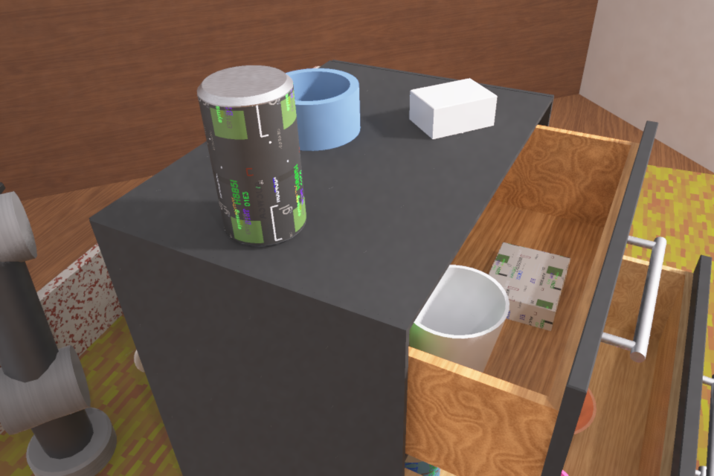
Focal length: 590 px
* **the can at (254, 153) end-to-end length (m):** 0.132
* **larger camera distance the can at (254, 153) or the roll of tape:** roll of tape
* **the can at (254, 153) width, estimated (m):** 0.064
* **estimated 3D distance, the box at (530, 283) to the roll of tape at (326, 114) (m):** 0.261
